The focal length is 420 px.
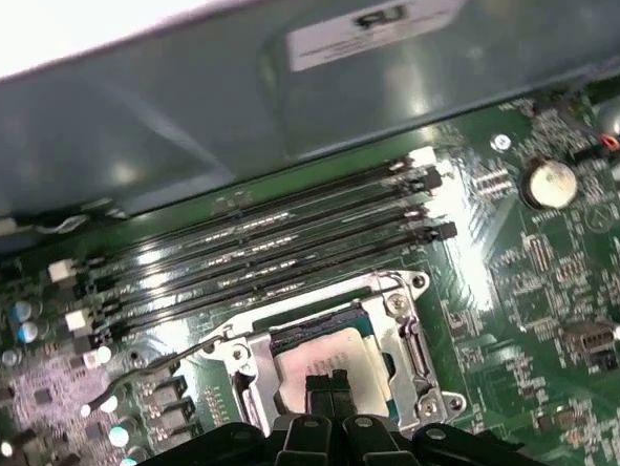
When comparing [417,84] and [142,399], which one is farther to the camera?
[142,399]

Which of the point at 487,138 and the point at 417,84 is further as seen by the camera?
the point at 487,138

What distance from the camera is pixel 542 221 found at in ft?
0.596

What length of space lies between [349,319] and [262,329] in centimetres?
3.6

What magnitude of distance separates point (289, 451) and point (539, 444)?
0.477 ft

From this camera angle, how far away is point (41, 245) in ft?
0.572

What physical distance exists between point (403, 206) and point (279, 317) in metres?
0.070

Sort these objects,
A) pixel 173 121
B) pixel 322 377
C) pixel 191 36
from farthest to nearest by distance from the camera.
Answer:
pixel 322 377 > pixel 173 121 > pixel 191 36

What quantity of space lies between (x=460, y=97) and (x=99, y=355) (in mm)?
173

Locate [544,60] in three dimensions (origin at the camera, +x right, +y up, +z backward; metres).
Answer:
(0.075, 0.055, -0.131)

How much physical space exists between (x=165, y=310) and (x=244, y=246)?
0.143ft

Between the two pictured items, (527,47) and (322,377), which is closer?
(527,47)

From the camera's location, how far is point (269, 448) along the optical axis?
4.03 inches

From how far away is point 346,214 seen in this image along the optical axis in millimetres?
176

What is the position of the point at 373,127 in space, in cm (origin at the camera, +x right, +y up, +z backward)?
(2.4, 4.0, -15.9)

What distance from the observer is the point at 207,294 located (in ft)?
0.580

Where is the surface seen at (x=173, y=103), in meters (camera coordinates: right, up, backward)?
(-0.025, 0.024, -0.076)

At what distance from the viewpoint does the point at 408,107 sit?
5.49 inches

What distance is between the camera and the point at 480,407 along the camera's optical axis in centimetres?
18.2

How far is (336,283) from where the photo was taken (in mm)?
177

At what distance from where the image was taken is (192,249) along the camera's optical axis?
17.5 cm

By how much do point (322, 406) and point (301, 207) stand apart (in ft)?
0.262

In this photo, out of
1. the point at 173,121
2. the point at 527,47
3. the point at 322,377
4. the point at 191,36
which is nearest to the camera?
the point at 191,36
